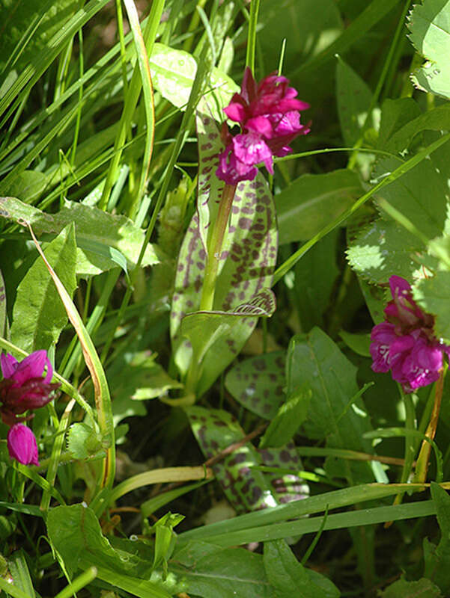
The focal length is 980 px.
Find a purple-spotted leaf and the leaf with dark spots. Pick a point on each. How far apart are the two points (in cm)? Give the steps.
Purple-spotted leaf: at (233, 257), depth ~ 35.4 cm
Leaf with dark spots: at (234, 463), depth ~ 35.2 cm
Gap across the image ~ 7.5 cm
Depth gap = 35.4 - 35.2 = 0.2 cm
Straight-line distance = sqrt(gap across the image**2 + depth gap**2) = sqrt(7.5**2 + 0.2**2) = 7.5 cm
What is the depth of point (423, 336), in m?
0.292
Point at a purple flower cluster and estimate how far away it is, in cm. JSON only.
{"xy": [259, 126], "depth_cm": 28.3}
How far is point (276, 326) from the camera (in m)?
0.416
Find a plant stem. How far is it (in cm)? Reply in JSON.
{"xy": [216, 250], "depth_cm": 32.4}
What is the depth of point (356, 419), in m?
0.356
